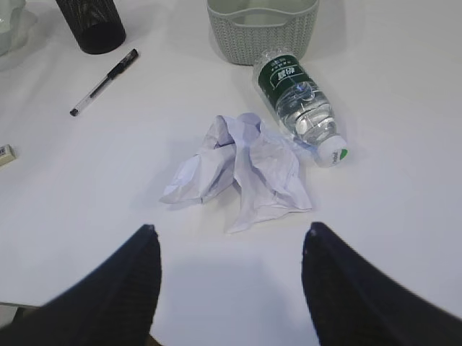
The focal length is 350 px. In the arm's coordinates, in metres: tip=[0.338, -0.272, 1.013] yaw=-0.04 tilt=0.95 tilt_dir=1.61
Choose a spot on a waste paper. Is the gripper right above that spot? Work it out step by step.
Waste paper: at (242, 169)
Going straight down, the gripper lands at: (254, 316)
Gap right in the picture ≈ -0.005 m
Gap up in the picture ≈ 0.135 m
Picture right, in the arm's axes = (cos(yaw), sin(yaw)) = (cos(-0.04), sin(-0.04)) = (0.999, -0.040)
Picture up, in the arm's axes = (-sin(yaw), cos(yaw)) = (0.040, 0.999)
Move = gap right × picture right + gap up × picture up = -0.005 × (0.999, -0.040) + 0.135 × (0.040, 0.999) = (0.000, 0.135) m
New position = tip + move = (0.338, -0.272) + (0.000, 0.135) = (0.338, -0.137) m
Distance to move = √(0.000² + 0.135²) = 0.135 m
Lined up (within 0.02 m)? 0.135 ≥ 0.02, so no
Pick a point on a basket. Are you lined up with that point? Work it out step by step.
Basket: at (263, 21)
Going straight down, the gripper lands at: (254, 316)
Gap right in the picture ≈ 0.028 m
Gap up in the picture ≈ 0.339 m
Picture right, in the arm's axes = (cos(yaw), sin(yaw)) = (cos(-0.04), sin(-0.04)) = (0.999, -0.040)
Picture up, in the arm's axes = (-sin(yaw), cos(yaw)) = (0.040, 0.999)
Move = gap right × picture right + gap up × picture up = 0.028 × (0.999, -0.040) + 0.339 × (0.040, 0.999) = (0.042, 0.338) m
New position = tip + move = (0.338, -0.272) + (0.042, 0.338) = (0.380, 0.066) m
Distance to move = √(0.042² + 0.338²) = 0.341 m
Lined up (within 0.02 m)? 0.341 ≥ 0.02, so no
